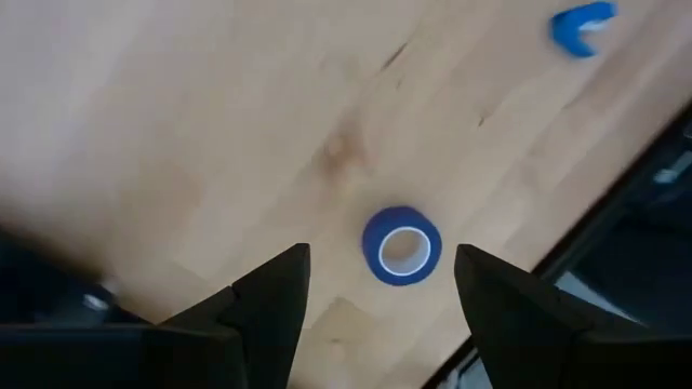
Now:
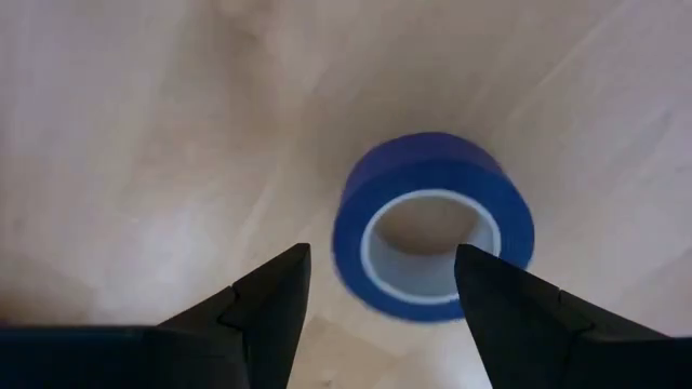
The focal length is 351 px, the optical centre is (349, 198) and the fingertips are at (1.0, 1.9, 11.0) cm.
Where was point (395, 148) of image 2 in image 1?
[388, 212]
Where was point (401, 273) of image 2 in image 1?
[393, 263]
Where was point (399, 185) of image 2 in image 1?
[392, 226]
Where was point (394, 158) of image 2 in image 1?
[388, 215]
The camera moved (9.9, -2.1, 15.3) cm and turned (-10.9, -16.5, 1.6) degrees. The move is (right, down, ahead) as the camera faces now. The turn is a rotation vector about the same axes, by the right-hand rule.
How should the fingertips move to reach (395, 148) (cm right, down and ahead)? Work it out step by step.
Same point in image 1: (388, 212)
Lens distortion: small
Corrected for the turn = (388, 212) rotated by (10.9, 16.5, -1.6) degrees = (498, 140)
Parallax in x = 498 - 395 = 103 px
Pixels from centre = 498 - 349 = 149 px
Depth = (focal length * move right - pixels from centre * move ahead) / parallax = (351 * 9.9 - 149 * 15.3) / 103 = (3474.9 - 2279.7) / 103 = 1195.2 / 103 = 11.6 cm
Right of the camera = (x - centre x) * depth / focal length = (395 - 349) * 11.6 / 351 = 1.5 cm
Down from the camera = (y - centre y) * depth / focal length = (148 - 198) * 11.6 / 351 = -1.7 cm
From the fingertips = (right, down, depth) - fingertips = (1.5, -1.7, 11.6) - (1.0, 1.9, 11.0) = (0.5, -3.6, 0.6) cm
Would closing now pinch that exact spot? no
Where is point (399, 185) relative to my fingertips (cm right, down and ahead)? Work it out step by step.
Same point in image 1: (392, 226)
Lens distortion: small
Corrected for the turn = (392, 226) rotated by (10.9, 16.5, -1.6) degrees = (502, 155)
Parallax in x = 502 - 399 = 103 px
Pixels from centre = 502 - 349 = 153 px
Depth = (focal length * move right - pixels from centre * move ahead) / parallax = (351 * 9.9 - 153 * 15.3) / 103 = (3474.9 - 2340.9) / 103 = 1134 / 103 = 11.0 cm
Right of the camera = (x - centre x) * depth / focal length = (399 - 349) * 11.0 / 351 = 1.6 cm
Down from the camera = (y - centre y) * depth / focal length = (185 - 198) * 11.0 / 351 = -0.4 cm
From the fingertips = (right, down, depth) - fingertips = (1.6, -0.4, 11.0) - (1.0, 1.9, 11.0) = (0.6, -2.3, 0.0) cm
Would closing now pinch that exact spot? no
